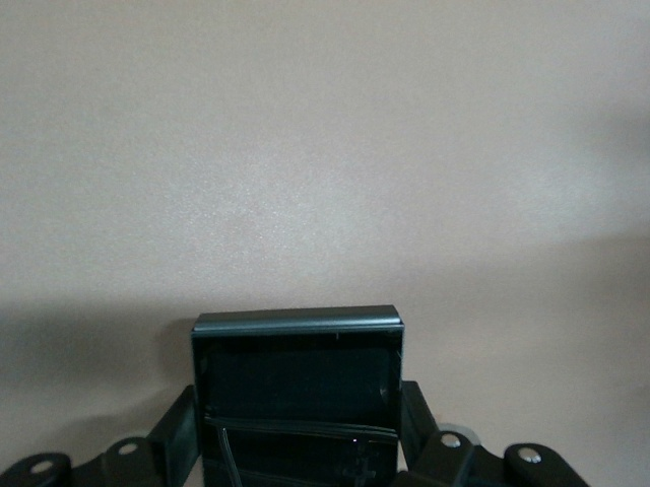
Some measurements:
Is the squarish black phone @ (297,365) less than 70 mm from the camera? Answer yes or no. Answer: No
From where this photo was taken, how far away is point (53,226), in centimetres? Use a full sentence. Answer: From the viewpoint of this photo, point (53,226) is 15.1 cm away.
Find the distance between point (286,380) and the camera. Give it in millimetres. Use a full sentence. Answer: The depth of point (286,380) is 132 mm.
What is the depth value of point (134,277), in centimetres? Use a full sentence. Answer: In camera coordinates, point (134,277) has a depth of 15.9 cm.
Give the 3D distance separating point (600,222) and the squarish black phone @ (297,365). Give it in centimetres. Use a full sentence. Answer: distance from point (600,222) to the squarish black phone @ (297,365) is roughly 21.8 cm
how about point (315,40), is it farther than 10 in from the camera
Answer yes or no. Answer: No
